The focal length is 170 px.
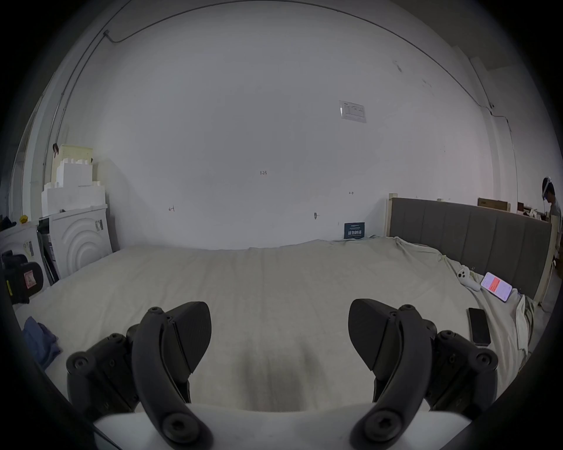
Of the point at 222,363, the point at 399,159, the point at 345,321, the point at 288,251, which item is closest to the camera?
the point at 222,363

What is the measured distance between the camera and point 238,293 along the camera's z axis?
50.1 cm

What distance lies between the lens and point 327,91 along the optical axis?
93.9 cm

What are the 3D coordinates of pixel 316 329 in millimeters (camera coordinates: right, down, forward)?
(84, 249, 344)

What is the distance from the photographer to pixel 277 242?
3.552ft

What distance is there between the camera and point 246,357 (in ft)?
0.87

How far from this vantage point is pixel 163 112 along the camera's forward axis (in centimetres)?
81.5

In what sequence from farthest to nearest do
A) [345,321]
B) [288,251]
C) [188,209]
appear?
[188,209], [288,251], [345,321]

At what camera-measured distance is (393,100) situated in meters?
1.00

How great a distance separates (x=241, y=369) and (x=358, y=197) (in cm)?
117.3

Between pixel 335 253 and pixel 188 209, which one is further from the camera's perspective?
pixel 188 209

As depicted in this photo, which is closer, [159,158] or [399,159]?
[159,158]

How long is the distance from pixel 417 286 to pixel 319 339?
41.4 cm

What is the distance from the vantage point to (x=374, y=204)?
44.42 inches

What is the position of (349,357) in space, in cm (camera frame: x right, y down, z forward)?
(13.8, 26.8, 25.2)

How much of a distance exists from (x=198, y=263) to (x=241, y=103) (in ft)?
3.30

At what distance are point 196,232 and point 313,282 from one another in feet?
2.69

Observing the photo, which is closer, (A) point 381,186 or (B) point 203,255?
(B) point 203,255

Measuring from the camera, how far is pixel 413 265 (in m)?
0.57

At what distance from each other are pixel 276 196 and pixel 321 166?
1.175ft

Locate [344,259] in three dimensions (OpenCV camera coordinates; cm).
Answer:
(29.8, 15.8, 74.1)

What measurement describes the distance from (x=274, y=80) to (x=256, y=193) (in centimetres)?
83.7

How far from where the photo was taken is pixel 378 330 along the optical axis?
0.229ft
